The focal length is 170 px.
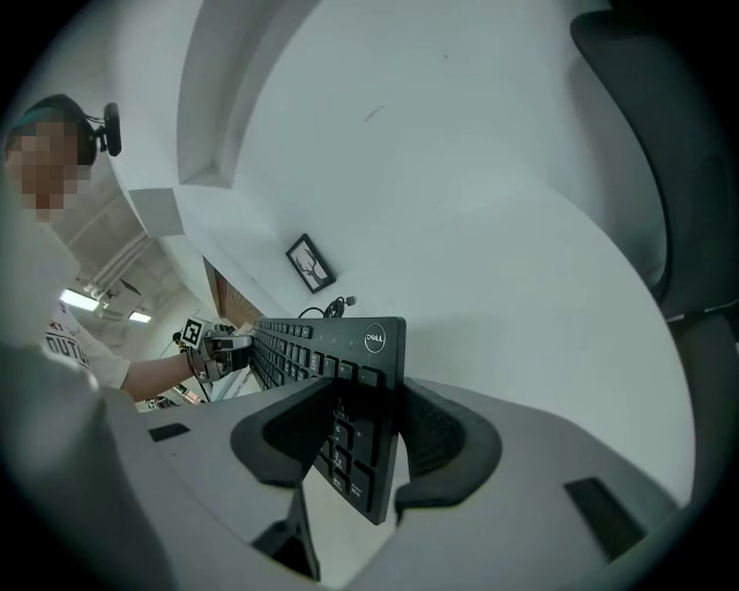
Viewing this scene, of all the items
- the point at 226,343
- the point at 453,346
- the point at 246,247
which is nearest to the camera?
the point at 453,346

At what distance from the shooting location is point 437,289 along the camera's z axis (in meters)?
0.261

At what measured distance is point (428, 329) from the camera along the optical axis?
225 millimetres

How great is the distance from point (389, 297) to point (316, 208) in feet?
1.161

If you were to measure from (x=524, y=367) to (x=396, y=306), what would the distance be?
210 millimetres

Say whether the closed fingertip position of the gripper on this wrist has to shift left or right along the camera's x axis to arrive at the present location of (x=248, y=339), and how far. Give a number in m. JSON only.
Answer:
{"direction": "left", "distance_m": 0.258}

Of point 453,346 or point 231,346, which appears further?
point 231,346

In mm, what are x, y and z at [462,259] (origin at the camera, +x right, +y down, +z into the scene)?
(154, -54, 263)

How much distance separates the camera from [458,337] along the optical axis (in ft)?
0.616

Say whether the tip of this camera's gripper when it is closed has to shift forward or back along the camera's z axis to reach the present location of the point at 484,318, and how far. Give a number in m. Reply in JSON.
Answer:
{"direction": "forward", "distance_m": 0.073}

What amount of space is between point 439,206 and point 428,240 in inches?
3.15

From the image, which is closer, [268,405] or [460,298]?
[268,405]

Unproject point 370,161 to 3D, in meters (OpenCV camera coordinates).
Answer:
(0.004, -0.287, 0.330)

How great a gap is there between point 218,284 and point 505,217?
8.224 ft

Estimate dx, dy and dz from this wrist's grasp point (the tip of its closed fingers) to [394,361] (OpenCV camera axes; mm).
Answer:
(21, -15, -17)

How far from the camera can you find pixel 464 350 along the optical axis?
0.173 metres

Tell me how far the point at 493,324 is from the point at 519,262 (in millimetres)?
94

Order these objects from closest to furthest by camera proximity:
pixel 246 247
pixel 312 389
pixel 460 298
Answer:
pixel 312 389
pixel 460 298
pixel 246 247

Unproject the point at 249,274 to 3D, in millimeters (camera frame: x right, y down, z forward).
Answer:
(-440, -66, 575)

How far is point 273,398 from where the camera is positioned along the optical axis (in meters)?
0.068

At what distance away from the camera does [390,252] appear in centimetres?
47.9

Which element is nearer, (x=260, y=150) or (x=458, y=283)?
(x=458, y=283)

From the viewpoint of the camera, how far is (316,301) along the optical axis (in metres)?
0.622

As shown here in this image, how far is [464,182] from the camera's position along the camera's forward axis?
0.286m

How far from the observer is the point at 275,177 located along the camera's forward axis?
445 millimetres

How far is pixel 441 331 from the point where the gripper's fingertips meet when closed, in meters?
0.143

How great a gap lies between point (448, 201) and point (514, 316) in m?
0.278
